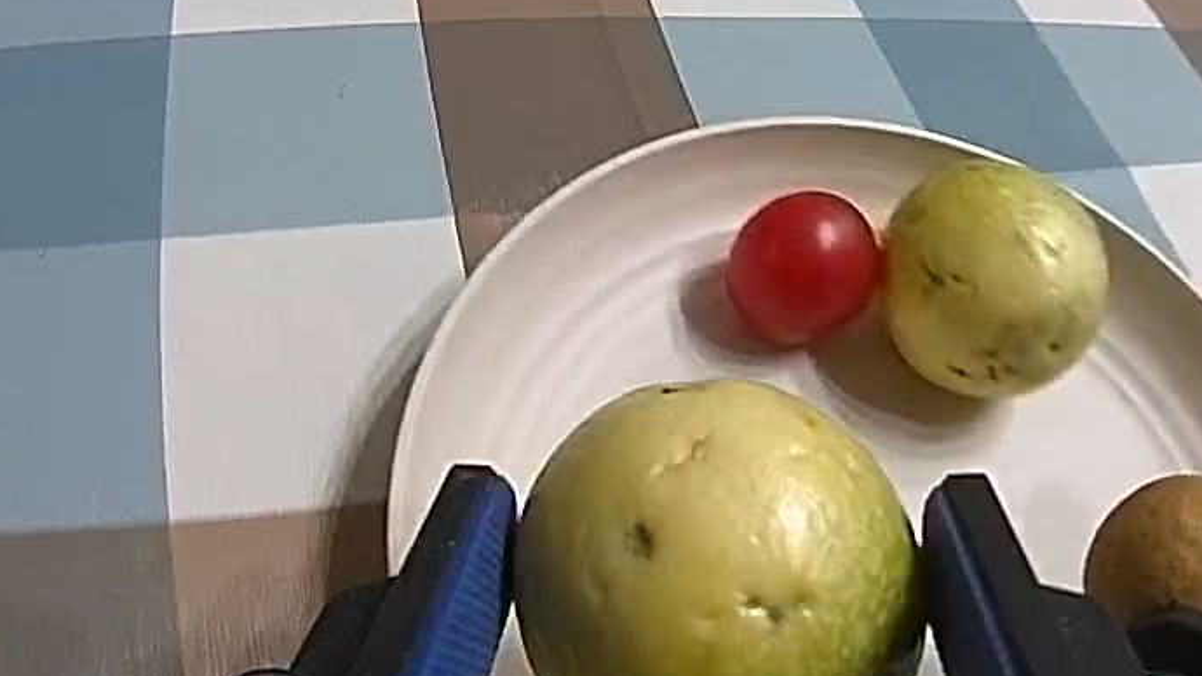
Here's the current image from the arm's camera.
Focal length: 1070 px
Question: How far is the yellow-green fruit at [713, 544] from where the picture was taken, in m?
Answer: approx. 0.102 meters

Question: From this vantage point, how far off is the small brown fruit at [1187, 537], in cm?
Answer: approx. 13.3 centimeters

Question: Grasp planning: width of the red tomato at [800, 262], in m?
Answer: approx. 0.032 meters

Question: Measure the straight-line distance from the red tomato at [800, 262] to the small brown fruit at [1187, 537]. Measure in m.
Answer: approx. 0.097 meters

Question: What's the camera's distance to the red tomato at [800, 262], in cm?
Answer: approx. 21.0 centimeters

